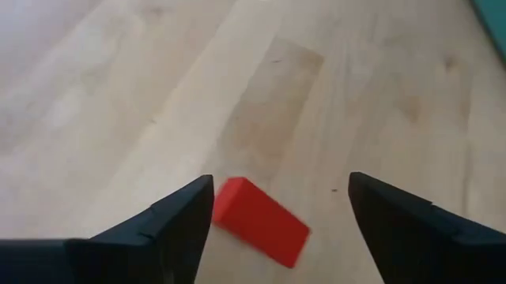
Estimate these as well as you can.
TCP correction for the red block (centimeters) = 1.3 left; 3.4 down
